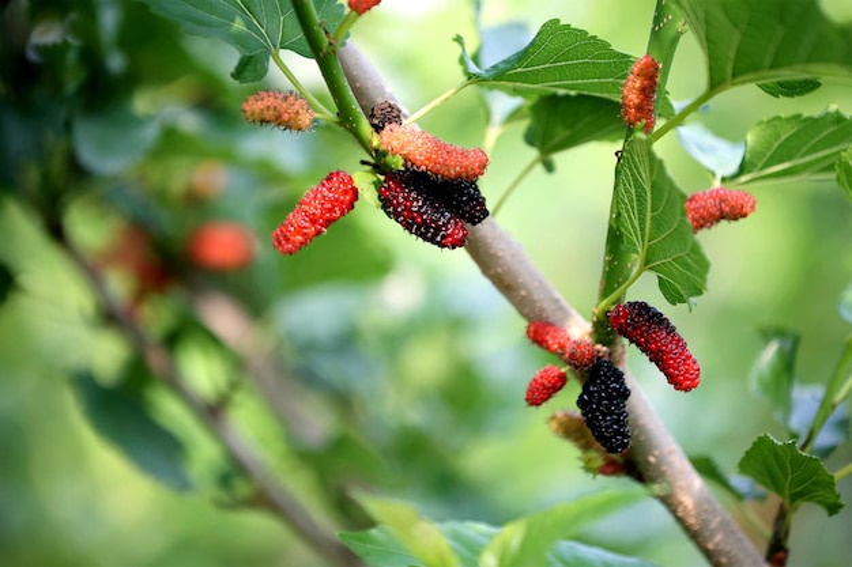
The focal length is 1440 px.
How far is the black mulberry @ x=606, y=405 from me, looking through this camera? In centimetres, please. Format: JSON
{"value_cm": 36.2}
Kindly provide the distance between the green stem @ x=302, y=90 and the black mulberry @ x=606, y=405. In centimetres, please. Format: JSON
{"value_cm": 10.9}
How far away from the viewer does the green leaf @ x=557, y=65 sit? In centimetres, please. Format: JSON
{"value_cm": 37.2}
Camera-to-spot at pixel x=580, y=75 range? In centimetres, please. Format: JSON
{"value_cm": 37.5}
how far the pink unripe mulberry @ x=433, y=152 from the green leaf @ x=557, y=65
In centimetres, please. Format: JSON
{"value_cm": 4.8}
